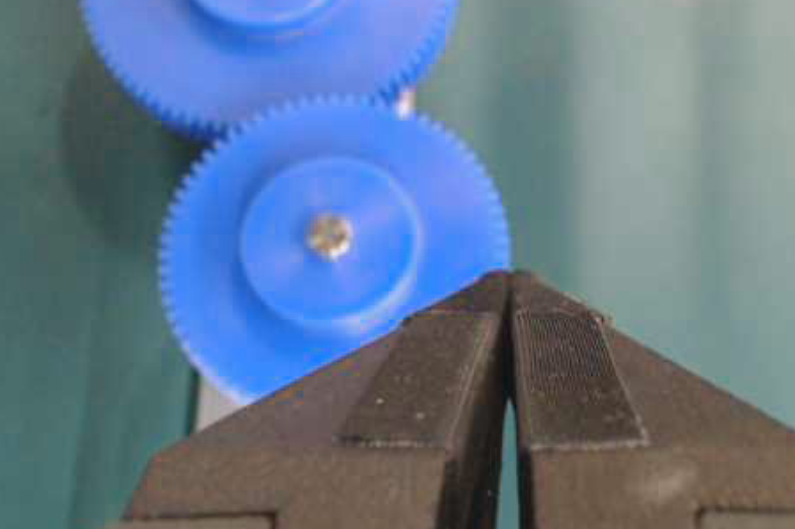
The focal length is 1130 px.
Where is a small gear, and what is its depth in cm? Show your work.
Position in the image: (336, 217)
Edge pixels: (166, 304), (469, 149)
Span in pixels = √((469 − 166)² + (304 − 149)²) = 340 px
Physical span ≈ 9.8 cm
Distance from the camera = focal length × physical span / span in pixels = 1130 × 9.8 / 340 = 32.6 cm
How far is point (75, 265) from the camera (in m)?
0.39
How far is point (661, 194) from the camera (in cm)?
41.6
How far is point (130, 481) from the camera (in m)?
0.36
